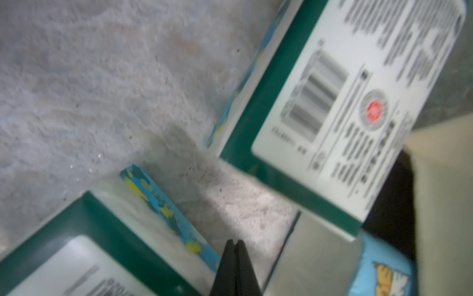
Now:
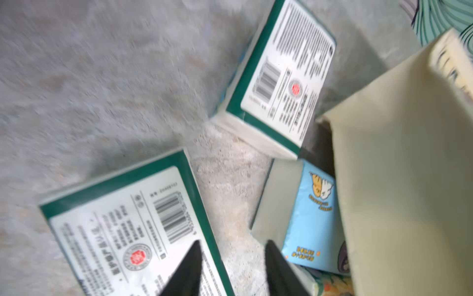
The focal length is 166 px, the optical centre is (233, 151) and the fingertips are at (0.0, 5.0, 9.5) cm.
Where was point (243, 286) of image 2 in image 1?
out of view
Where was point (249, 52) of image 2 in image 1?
[282, 29]
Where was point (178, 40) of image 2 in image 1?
[159, 5]
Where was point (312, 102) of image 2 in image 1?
[401, 137]
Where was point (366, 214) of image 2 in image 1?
out of view
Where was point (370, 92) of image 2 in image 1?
out of view
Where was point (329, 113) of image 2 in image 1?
[411, 139]
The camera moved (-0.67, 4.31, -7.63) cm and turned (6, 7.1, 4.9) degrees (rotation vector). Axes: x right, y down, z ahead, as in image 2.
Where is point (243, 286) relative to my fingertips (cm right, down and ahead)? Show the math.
In image 1: out of view, so can't triangulate
Estimated depth ≈ 20.9 cm
Right of the camera ≈ 1.3 cm
Down from the camera ≈ 16.0 cm
From the fingertips = (right, down, depth) − fingertips = (1.3, 16.0, 20.9) − (0.0, 5.0, 9.5) = (1.3, 11.0, 11.4) cm
Between the fingers? no
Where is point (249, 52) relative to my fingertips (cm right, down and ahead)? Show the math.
In image 1: (282, 29)
Lens distortion: small
With the camera's turn undone = (282, 29) rotated by (-6, -7.1, -4.9) degrees = (249, 54)
Shift in y = 54 − 52 = 2 px, too small to triangulate
Estimated depth ≈ 16.2 cm
Right of the camera ≈ 1.6 cm
Down from the camera ≈ -9.1 cm
From the fingertips = (right, down, depth) − fingertips = (1.6, -9.1, 16.2) − (0.0, 5.0, 9.5) = (1.6, -14.1, 6.7) cm
Between the fingers? no
